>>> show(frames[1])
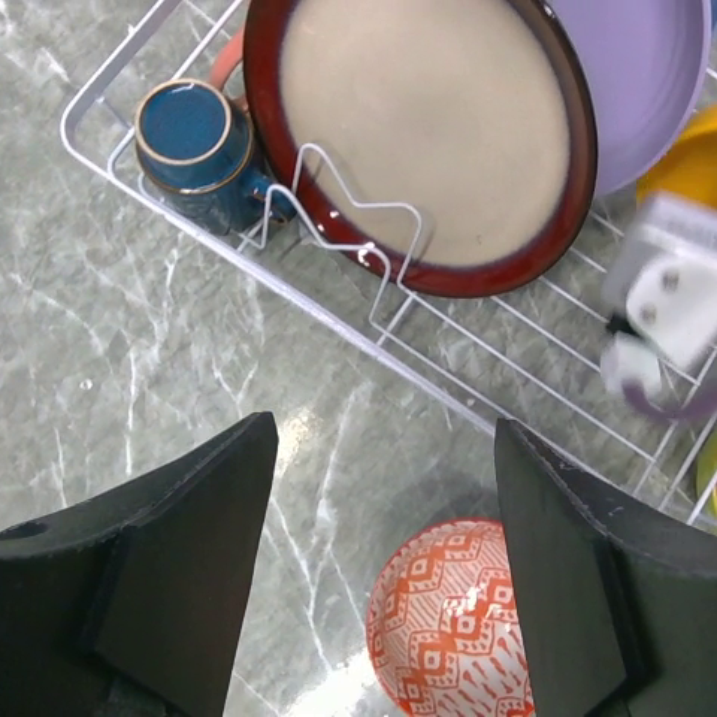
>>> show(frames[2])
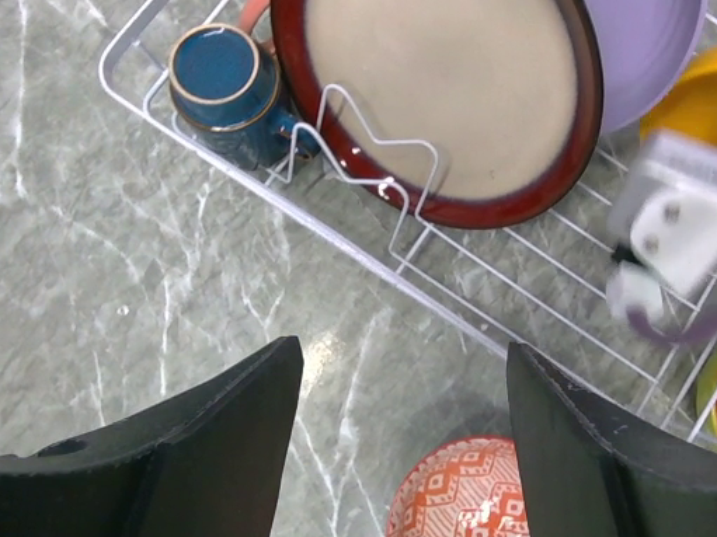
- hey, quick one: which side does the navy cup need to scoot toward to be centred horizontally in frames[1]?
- right
